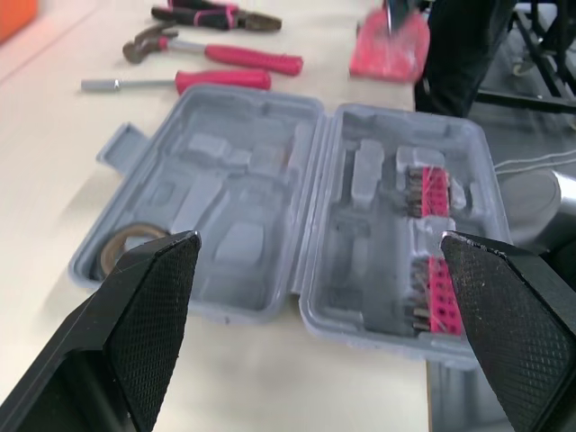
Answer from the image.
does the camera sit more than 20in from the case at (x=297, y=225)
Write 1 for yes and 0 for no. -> 0
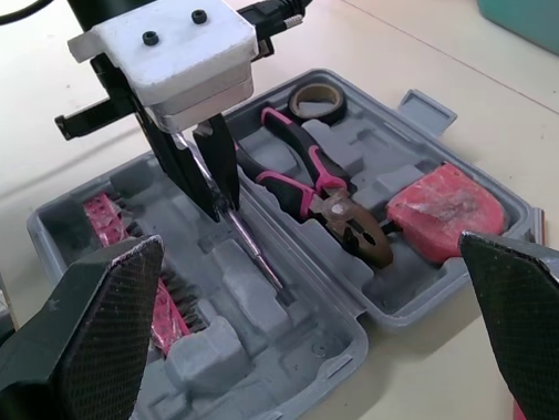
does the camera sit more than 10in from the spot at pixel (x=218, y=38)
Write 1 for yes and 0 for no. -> 0
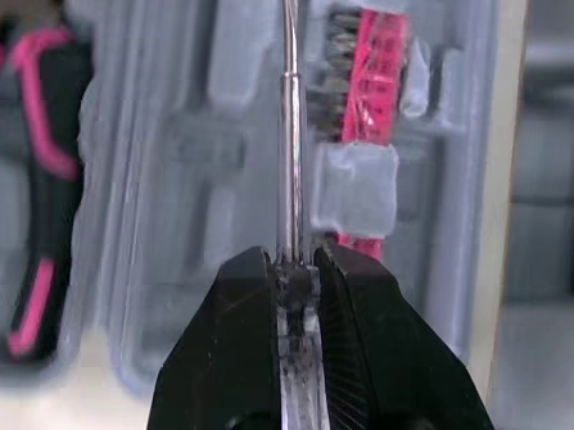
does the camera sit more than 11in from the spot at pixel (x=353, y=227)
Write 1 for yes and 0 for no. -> 0
